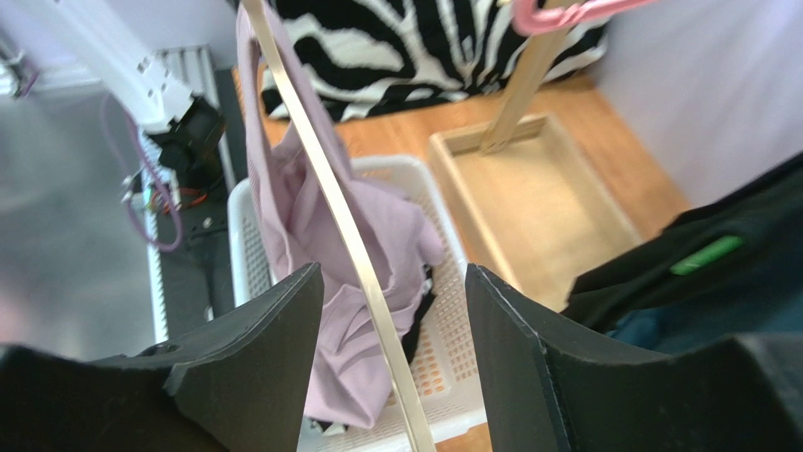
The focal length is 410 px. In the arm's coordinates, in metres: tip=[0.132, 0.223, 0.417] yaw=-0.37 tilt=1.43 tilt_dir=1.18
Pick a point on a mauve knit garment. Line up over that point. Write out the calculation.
Mauve knit garment: at (349, 380)
Spot straight below the gripper: (354, 398)
Gap right in the picture: about -0.007 m
Gap up in the picture: about 0.018 m
Picture right, in the arm's axes = (cos(yaw), sin(yaw)) = (cos(-0.37), sin(-0.37)) = (0.932, -0.362)
Picture up, in the arm's axes = (-sin(yaw), cos(yaw)) = (0.362, 0.932)
Move = gap right * picture right + gap up * picture up = -0.007 * (0.932, -0.362) + 0.018 * (0.362, 0.932) = (0.000, 0.019) m
New position = tip + move = (0.132, 0.223) + (0.000, 0.019) = (0.132, 0.242) m
Distance to move = sqrt(0.000^2 + 0.019^2) = 0.019 m
Lined up before moving (within 0.02 m)? 0.019 < 0.02, so yes
